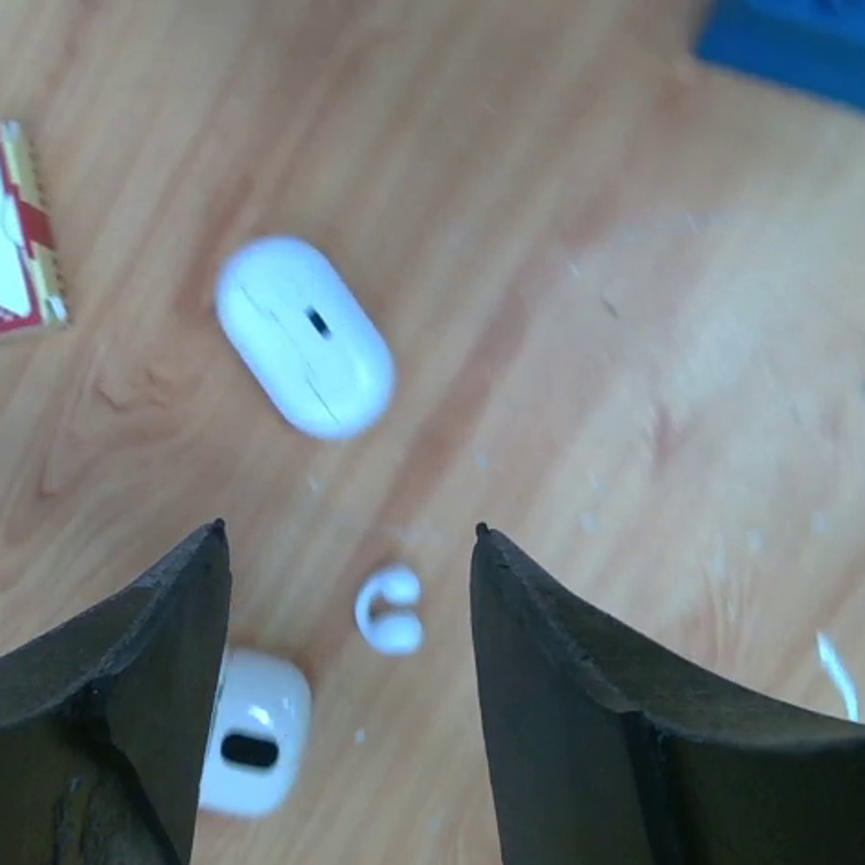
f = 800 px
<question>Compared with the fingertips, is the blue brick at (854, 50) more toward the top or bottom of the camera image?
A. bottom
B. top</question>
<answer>B</answer>
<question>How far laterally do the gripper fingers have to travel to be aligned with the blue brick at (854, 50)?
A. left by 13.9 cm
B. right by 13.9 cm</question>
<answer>B</answer>
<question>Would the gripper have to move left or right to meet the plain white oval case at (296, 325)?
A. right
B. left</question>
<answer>B</answer>
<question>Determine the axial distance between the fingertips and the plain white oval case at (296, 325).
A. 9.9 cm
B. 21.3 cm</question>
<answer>A</answer>
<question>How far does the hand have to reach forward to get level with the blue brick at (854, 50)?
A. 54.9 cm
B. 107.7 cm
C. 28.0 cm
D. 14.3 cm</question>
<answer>D</answer>
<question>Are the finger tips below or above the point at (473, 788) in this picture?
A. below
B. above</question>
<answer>B</answer>
